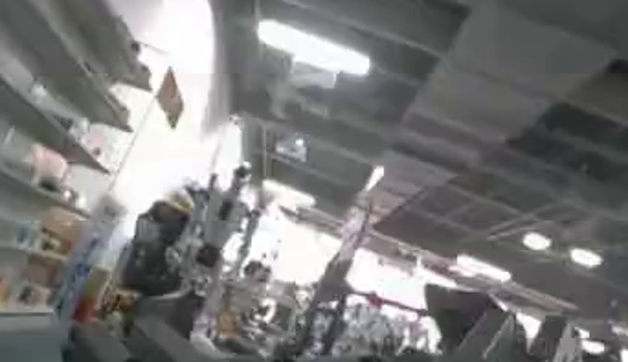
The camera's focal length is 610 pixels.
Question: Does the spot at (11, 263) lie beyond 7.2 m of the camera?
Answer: No

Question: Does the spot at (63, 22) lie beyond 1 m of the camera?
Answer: Yes

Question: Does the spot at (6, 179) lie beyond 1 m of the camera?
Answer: Yes

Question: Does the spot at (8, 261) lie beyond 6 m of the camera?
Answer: No

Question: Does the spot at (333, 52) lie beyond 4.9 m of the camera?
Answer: Yes

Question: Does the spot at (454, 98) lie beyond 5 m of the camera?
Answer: Yes

